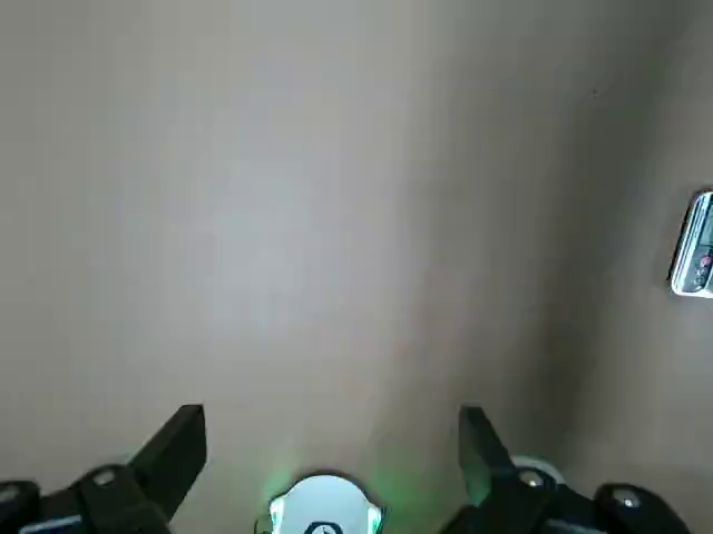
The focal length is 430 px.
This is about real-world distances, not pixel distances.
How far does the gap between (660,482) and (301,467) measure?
607 millimetres

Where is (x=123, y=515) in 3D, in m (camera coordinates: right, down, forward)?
(-0.043, 0.044, 0.078)

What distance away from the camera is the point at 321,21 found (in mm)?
542

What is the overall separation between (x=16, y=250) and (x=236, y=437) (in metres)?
0.432

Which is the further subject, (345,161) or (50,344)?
(50,344)

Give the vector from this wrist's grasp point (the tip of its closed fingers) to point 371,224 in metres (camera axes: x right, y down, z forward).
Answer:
(0.027, -0.120, 0.454)

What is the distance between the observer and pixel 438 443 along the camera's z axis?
70.6 cm

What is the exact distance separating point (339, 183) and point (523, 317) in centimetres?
33.8

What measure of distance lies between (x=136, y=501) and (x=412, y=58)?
0.579m

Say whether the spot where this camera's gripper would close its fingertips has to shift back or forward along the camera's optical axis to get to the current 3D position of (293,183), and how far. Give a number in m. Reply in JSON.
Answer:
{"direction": "forward", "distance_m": 0.439}

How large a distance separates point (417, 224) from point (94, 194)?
0.454m

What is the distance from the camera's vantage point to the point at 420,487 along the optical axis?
73.0cm

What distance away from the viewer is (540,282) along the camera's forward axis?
0.632m

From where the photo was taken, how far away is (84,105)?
569mm

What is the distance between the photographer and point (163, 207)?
1.983 feet

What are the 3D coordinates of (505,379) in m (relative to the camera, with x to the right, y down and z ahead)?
(0.230, 0.168, 0.675)

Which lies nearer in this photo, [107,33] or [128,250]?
[107,33]

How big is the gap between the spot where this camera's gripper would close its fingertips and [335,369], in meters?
0.526

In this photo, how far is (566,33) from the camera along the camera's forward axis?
54.5cm

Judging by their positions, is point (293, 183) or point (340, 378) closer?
point (293, 183)

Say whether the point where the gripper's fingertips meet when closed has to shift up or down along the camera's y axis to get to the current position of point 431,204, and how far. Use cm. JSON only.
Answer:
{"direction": "up", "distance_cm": 14.7}

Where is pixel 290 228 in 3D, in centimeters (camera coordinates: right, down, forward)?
(-9.6, -6.3, 61.2)

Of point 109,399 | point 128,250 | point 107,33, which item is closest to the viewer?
point 107,33

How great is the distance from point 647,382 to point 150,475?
77.3 centimetres

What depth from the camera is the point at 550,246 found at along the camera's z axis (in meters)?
0.618

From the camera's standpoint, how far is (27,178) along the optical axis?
0.594 metres

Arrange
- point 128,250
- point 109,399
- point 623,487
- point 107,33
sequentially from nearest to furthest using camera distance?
1. point 623,487
2. point 107,33
3. point 128,250
4. point 109,399
